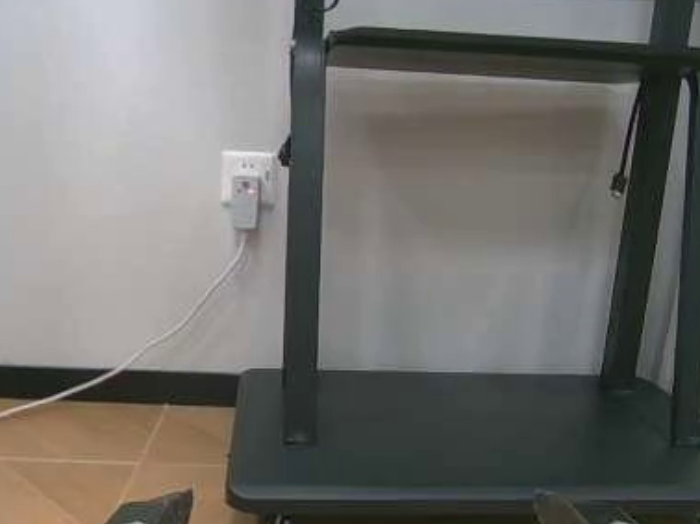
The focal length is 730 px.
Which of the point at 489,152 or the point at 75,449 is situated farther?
the point at 489,152

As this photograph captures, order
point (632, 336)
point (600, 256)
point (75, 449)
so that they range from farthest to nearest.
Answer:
point (600, 256)
point (632, 336)
point (75, 449)

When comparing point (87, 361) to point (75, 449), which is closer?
point (75, 449)

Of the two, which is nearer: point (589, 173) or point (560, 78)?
point (560, 78)

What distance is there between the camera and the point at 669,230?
3.994ft

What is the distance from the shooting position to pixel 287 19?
115.4 cm

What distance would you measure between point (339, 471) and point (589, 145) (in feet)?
2.301

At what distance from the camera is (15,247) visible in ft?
3.895

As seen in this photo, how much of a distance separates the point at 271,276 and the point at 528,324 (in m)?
0.452

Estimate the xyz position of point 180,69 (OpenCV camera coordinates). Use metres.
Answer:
(-0.264, -0.298, 1.156)

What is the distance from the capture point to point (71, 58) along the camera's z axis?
1.144 m

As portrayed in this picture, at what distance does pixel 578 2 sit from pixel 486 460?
732mm

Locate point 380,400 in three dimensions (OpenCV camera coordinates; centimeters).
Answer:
(4.6, 20.9, 107.4)

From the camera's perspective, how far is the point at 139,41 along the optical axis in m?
1.145

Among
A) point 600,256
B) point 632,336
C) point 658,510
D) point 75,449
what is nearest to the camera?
point 658,510

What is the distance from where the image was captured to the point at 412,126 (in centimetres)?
119.2

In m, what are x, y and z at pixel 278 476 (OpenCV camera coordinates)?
(-0.083, 0.249, 0.816)

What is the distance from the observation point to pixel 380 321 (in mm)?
1242

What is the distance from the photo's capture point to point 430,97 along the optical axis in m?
1.186

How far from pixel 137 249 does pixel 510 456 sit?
2.239 feet

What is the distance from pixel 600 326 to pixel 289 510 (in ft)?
2.357

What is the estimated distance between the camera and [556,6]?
1.176m

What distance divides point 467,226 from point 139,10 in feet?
2.023
